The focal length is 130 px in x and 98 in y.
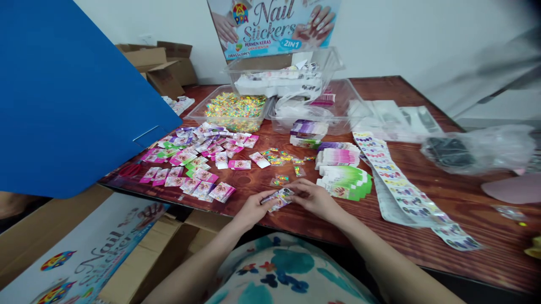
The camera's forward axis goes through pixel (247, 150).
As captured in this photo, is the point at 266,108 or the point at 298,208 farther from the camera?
the point at 266,108

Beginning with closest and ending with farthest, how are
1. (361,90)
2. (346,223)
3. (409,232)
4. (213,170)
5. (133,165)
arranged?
1. (346,223)
2. (409,232)
3. (213,170)
4. (133,165)
5. (361,90)

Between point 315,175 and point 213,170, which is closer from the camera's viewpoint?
point 315,175

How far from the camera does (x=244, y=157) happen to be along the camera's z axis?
1.726ft

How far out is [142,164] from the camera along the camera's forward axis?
58.8 centimetres

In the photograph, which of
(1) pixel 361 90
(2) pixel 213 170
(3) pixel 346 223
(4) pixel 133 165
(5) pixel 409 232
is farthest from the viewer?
(1) pixel 361 90

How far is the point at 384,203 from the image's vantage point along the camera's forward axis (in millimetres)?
346

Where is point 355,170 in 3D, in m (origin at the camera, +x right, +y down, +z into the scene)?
(0.307, 0.074, 0.380)

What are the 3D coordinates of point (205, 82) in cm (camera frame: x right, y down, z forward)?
(-40.5, -87.9, 128.0)

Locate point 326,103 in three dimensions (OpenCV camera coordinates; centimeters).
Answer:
(37.4, -30.1, 63.5)

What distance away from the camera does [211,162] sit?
52.6 cm

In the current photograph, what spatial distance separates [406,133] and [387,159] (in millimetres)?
222

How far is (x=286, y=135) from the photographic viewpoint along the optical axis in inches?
22.94

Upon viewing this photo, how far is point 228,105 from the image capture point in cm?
67.0

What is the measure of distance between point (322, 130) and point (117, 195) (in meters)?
0.816

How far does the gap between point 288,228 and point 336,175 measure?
23.1cm

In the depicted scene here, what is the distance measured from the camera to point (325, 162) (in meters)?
0.408

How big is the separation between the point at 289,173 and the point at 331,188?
0.128 metres

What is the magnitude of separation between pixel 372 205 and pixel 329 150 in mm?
217

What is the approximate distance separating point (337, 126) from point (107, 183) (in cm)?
97.6

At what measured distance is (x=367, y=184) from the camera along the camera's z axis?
36.5cm

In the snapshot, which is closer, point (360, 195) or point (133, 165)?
point (360, 195)

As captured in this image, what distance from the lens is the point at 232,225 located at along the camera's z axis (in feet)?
0.924
